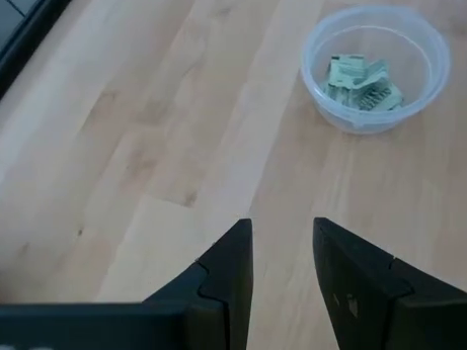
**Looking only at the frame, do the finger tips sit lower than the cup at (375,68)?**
Yes.

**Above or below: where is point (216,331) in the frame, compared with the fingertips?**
Point (216,331) appears below the fingertips in the frame.

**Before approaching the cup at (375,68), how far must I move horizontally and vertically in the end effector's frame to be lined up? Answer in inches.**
It's 3.9 in to the right and 1.7 in up in the gripper's frame.

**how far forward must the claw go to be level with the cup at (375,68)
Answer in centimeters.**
About 20.4 cm along the axis.

